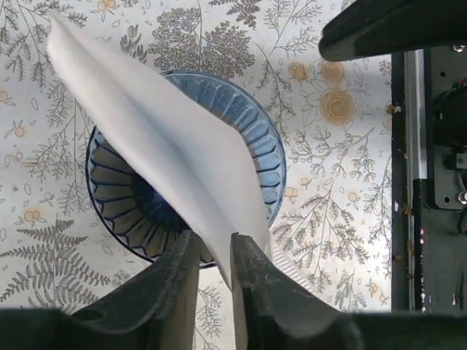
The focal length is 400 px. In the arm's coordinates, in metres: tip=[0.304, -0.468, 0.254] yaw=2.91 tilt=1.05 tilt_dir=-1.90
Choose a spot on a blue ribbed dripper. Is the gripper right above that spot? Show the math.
Blue ribbed dripper: pixel (261, 144)
Going straight down, the gripper lands at: (214, 244)
Error right in the picture ≈ 0.029 m
Error up in the picture ≈ 0.051 m
Picture right, in the arm's axes = (cos(yaw), sin(yaw)) = (cos(2.91), sin(2.91)) = (-0.973, 0.230)
Picture up, in the arm's axes = (-sin(yaw), cos(yaw)) = (-0.230, -0.973)
Move = error right × picture right + error up × picture up = 0.029 × (-0.973, 0.230) + 0.051 × (-0.230, -0.973) = (-0.040, -0.043) m
Target = tip + move = (0.304, -0.468) + (-0.040, -0.043) = (0.264, -0.511) m
Length of the move = √((-0.040)² + (-0.043)²) = 0.059 m
Lined up (within 0.02 m)? 0.059 ≥ 0.02, so no
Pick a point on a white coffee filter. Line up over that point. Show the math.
White coffee filter: pixel (170, 153)
Going straight down, the gripper lands at: (214, 244)
Error right in the picture ≈ -0.018 m
Error up in the picture ≈ 0.032 m
Picture right, in the arm's axes = (cos(yaw), sin(yaw)) = (cos(2.91), sin(2.91)) = (-0.973, 0.230)
Picture up, in the arm's axes = (-sin(yaw), cos(yaw)) = (-0.230, -0.973)
Move = error right × picture right + error up × picture up = -0.018 × (-0.973, 0.230) + 0.032 × (-0.230, -0.973) = (0.010, -0.035) m
Target = tip + move = (0.304, -0.468) + (0.010, -0.035) = (0.314, -0.503) m
Length of the move = √(0.010² + (-0.035)²) = 0.036 m
Already lined up (within 0.02 m)? 0.036 ≥ 0.02, so no
